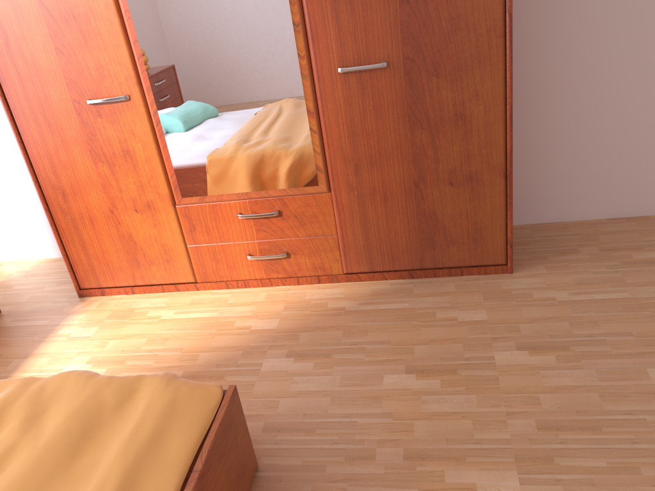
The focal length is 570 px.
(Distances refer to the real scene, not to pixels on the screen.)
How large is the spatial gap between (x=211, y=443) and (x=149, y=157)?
1394 mm

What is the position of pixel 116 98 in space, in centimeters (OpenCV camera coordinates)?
(-83, -58, 223)

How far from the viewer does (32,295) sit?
9.31ft

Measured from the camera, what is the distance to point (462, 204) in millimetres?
2257

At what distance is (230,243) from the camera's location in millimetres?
2495

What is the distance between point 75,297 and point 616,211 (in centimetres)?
261

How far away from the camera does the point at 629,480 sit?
1.42 m

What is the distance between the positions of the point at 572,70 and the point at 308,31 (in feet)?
3.83

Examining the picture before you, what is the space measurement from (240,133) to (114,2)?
2.12 ft

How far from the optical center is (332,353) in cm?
205

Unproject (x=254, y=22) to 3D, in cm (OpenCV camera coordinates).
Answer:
(-26, -80, 204)

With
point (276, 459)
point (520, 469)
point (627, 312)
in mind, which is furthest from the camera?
point (627, 312)

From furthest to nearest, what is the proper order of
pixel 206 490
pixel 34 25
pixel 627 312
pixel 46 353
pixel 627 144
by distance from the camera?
pixel 627 144, pixel 46 353, pixel 34 25, pixel 627 312, pixel 206 490

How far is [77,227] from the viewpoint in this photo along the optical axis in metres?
2.56

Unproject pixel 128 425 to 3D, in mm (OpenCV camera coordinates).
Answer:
(-482, 437, 1376)

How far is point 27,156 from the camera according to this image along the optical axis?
2432 millimetres

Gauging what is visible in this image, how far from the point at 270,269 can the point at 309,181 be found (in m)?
0.47

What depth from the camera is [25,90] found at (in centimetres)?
229

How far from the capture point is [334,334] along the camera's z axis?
2.16m

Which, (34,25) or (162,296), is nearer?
(34,25)

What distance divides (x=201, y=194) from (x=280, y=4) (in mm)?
826

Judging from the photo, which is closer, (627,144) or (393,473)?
(393,473)

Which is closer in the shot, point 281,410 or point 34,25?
point 281,410
